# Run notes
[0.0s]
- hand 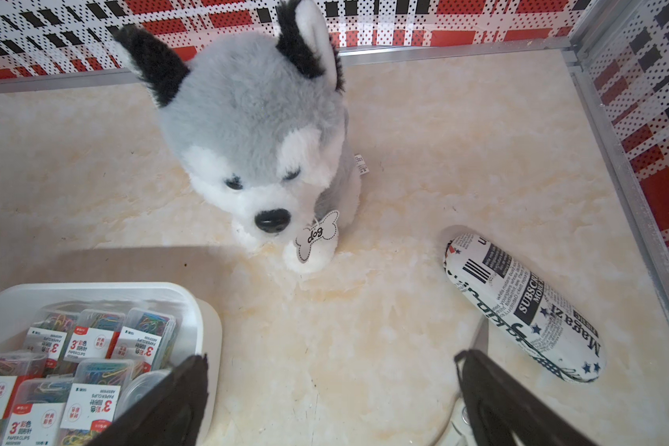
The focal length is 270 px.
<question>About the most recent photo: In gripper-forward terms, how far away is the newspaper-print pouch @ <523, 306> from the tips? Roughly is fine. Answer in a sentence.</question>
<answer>It's 5 in.</answer>
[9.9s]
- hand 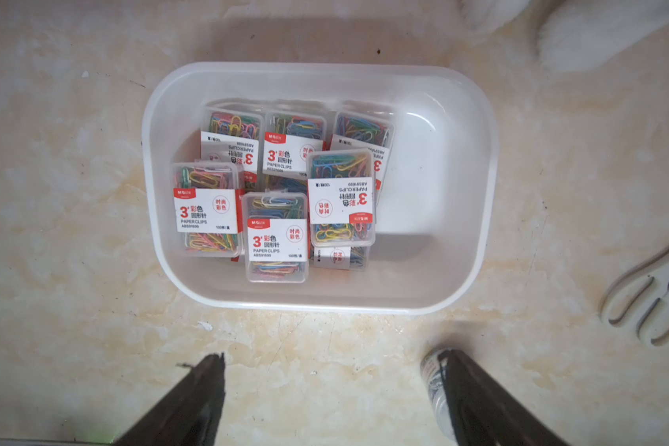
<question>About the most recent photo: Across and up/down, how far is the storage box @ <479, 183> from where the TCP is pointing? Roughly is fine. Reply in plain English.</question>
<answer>Needs 4 in to the right and 1 in up to point at the storage box @ <479, 183>.</answer>
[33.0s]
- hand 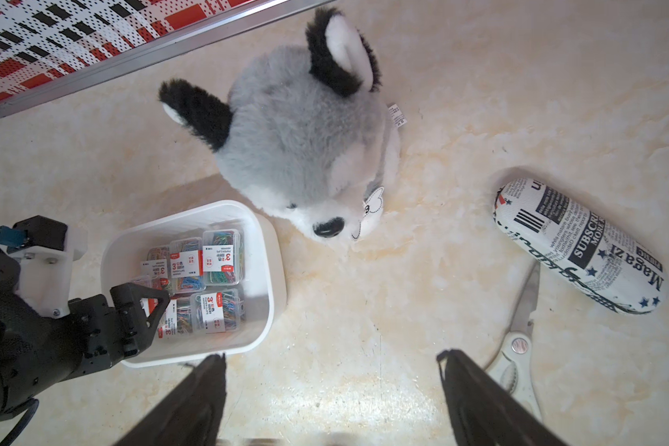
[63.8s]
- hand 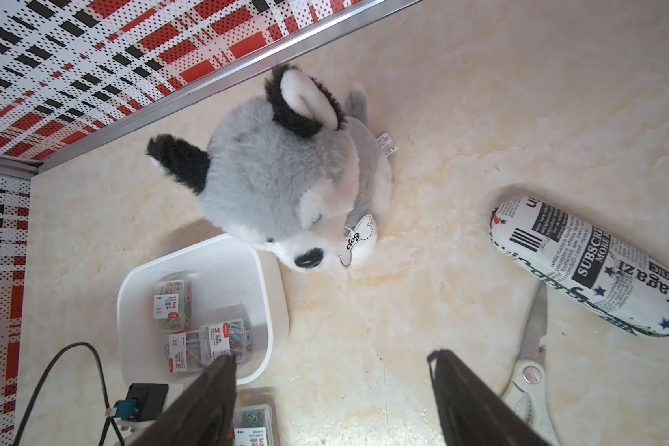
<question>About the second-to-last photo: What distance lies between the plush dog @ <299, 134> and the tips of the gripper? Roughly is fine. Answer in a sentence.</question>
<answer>It measures 4 in.</answer>
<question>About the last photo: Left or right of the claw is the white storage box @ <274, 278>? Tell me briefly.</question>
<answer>Left!</answer>
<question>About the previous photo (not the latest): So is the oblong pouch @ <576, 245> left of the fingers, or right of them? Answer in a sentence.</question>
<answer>The answer is right.</answer>
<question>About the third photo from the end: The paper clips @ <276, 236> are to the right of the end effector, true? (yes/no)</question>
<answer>no</answer>
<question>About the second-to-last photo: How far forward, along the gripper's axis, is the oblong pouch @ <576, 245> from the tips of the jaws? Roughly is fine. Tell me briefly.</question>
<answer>6 in in the pointing direction.</answer>
